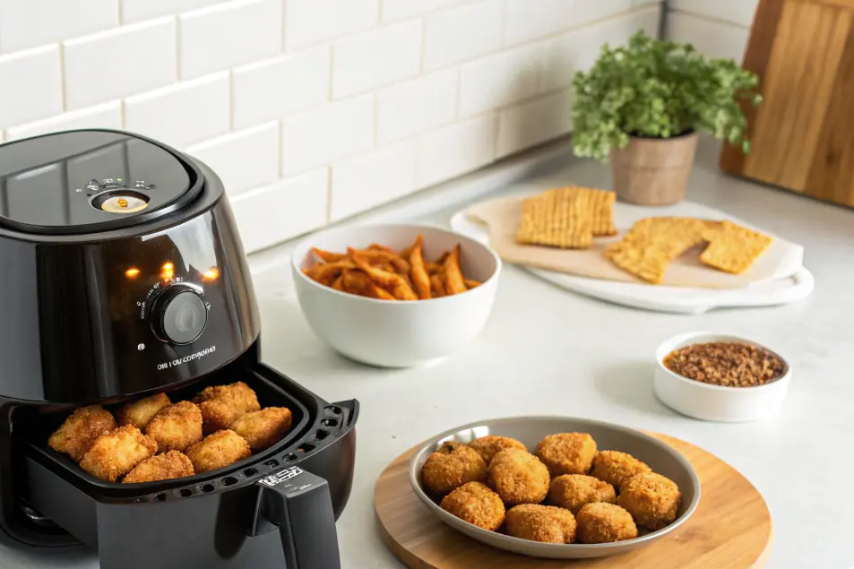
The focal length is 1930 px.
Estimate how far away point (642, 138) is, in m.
1.927
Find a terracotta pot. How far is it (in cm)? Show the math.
Location: (653, 168)
Edges: (616, 184), (696, 149)
Span in the image = sqrt((696 - 616)^2 + (184 - 149)^2) = 87 px
Physical span: about 8.9 cm
Depth = focal length * physical span / span in the image = 1930 * 8.9 / 87 = 197.4 cm
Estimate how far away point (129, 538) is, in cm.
125.9
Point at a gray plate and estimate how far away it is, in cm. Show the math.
Location: (530, 440)
Edges: (409, 472), (700, 483)
Span in the image = sqrt((700 - 409)^2 + (483 - 472)^2) = 291 px
Physical span: about 22.0 cm
Depth = focal length * physical span / span in the image = 1930 * 22.0 / 291 = 145.9 cm
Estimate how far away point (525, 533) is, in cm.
137.2
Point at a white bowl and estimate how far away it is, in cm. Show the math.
Location: (396, 317)
Edges: (299, 300), (493, 297)
Span in the image = sqrt((493 - 299)^2 + (300 - 297)^2) = 194 px
Physical span: about 16.2 cm
Depth = focal length * physical span / span in the image = 1930 * 16.2 / 194 = 161.2 cm
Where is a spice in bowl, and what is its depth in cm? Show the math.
Location: (726, 363)
Edges: (664, 359), (785, 367)
Span in the image = sqrt((785 - 664)^2 + (367 - 359)^2) = 121 px
Physical span: about 10.2 cm
Depth = focal length * physical span / span in the image = 1930 * 10.2 / 121 = 162.7 cm
